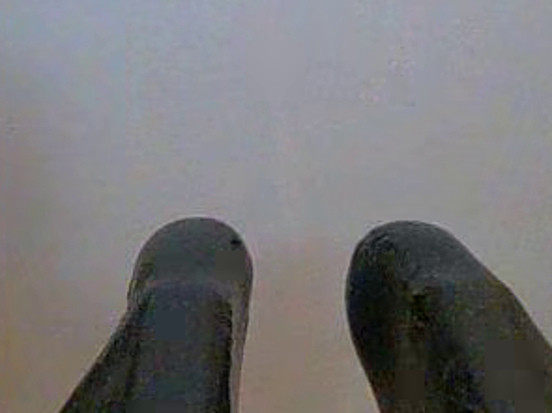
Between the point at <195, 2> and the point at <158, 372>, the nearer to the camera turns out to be the point at <158, 372>.
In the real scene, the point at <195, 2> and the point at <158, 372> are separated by 46.6 cm, point to point.
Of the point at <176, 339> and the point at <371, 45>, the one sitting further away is the point at <371, 45>.
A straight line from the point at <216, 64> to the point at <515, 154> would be 21.4 cm long.
